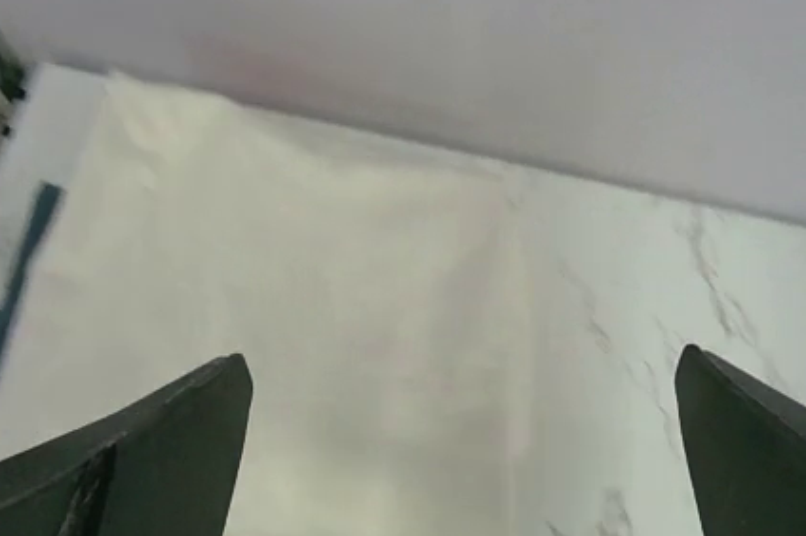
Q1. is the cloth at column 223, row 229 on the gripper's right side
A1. no

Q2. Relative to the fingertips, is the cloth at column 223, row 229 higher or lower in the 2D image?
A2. Higher.

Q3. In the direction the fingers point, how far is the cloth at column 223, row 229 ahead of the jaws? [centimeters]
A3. Roughly 18.6 cm.

